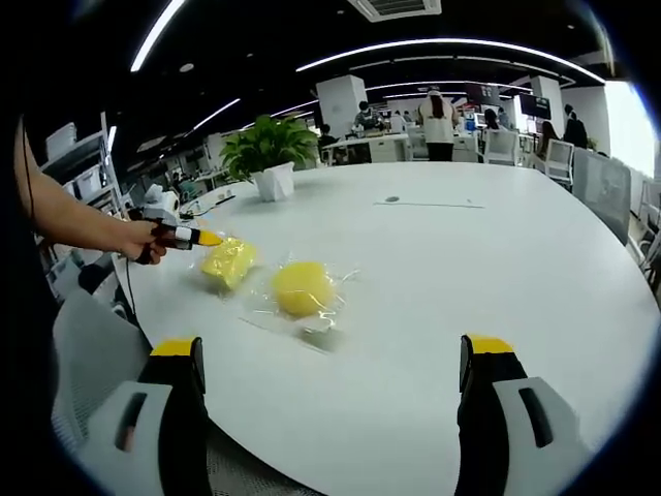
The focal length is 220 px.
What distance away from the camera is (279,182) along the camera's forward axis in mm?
764

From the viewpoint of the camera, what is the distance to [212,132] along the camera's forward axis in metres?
5.361

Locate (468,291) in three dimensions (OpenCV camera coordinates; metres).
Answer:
(0.179, 0.063, 0.241)

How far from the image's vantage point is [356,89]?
15.641 feet

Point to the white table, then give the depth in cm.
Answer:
(496,258), 27.6 cm

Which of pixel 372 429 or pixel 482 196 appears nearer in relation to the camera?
pixel 372 429

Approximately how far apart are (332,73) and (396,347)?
606.7 cm

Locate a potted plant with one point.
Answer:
(271,155)

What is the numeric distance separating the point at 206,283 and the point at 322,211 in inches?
13.94

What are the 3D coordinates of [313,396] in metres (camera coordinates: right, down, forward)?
(-0.018, 0.147, 0.172)

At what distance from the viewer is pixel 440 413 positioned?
0.417 ft

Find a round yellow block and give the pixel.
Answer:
(302, 286)

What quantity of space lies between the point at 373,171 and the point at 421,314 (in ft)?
2.636

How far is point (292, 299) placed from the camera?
261 millimetres

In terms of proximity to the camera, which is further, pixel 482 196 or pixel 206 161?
pixel 206 161

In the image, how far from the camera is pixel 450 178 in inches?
26.36

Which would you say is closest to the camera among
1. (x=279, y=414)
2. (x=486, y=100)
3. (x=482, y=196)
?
(x=279, y=414)

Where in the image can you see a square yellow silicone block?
(229, 260)

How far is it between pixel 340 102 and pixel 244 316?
6066mm

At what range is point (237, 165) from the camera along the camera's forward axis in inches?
28.49

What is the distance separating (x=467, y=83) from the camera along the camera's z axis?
193.2 cm
